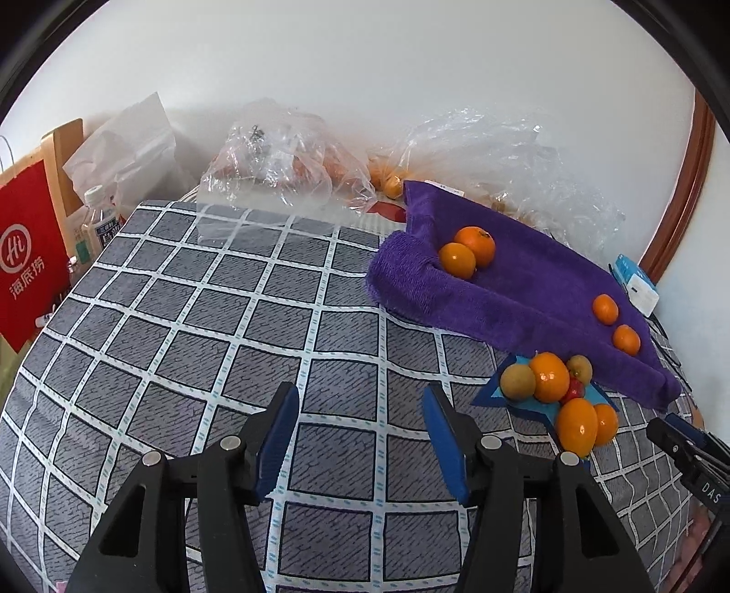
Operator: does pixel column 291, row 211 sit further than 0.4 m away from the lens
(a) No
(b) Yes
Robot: a
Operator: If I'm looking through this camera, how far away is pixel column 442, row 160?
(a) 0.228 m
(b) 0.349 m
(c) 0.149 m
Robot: b
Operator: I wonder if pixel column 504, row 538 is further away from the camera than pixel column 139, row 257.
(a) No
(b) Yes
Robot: a
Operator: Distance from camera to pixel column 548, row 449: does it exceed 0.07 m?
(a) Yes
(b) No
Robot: a
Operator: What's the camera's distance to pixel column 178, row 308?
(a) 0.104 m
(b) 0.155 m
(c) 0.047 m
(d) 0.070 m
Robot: b
